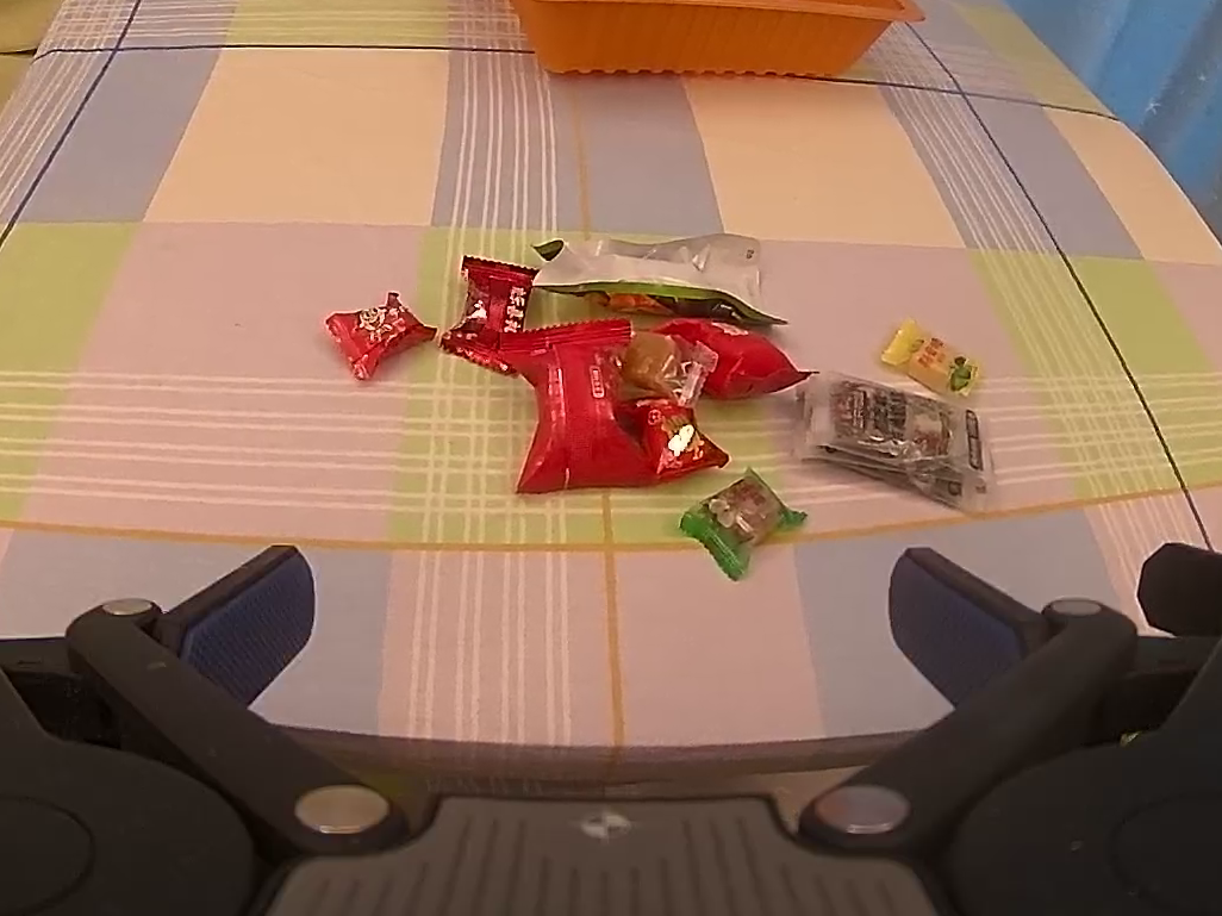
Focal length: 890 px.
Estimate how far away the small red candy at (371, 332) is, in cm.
36.7
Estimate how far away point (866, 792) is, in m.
0.061
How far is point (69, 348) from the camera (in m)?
0.342
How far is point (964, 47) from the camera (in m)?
0.674
